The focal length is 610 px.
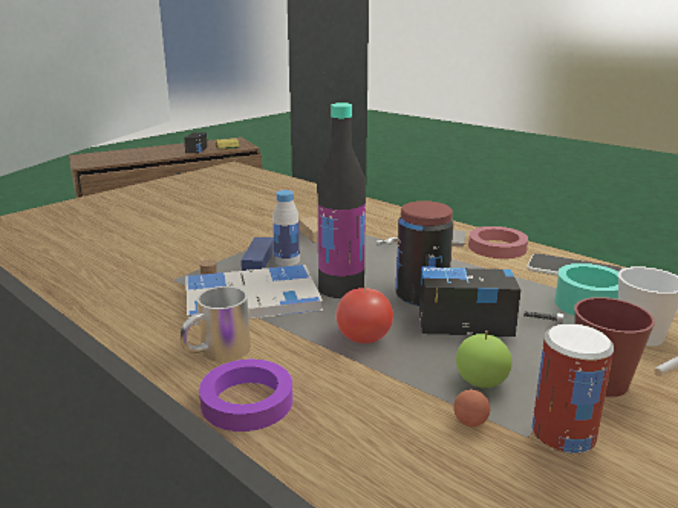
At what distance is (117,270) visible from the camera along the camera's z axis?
1084 millimetres

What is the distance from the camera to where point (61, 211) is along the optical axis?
1.378 metres

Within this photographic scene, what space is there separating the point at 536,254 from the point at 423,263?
0.309 metres

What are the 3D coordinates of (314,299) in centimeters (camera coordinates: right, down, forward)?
(-3.8, 6.9, 94.2)

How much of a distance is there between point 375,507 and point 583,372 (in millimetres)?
241

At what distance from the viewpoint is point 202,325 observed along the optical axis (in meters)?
0.804

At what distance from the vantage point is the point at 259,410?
0.682 metres

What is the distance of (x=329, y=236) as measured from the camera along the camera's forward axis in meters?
0.946

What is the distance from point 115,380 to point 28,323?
0.704 feet

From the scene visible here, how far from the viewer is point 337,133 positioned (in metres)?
0.904

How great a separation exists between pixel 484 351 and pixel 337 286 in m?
0.302

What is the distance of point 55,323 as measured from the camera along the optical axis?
0.648 meters

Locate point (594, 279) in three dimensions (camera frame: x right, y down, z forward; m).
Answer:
(0.403, 0.039, 0.987)

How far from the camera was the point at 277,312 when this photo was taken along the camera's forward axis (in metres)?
0.930

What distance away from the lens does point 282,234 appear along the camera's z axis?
1.076 m

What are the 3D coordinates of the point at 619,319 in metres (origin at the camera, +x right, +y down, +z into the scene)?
(0.347, 0.080, 0.776)
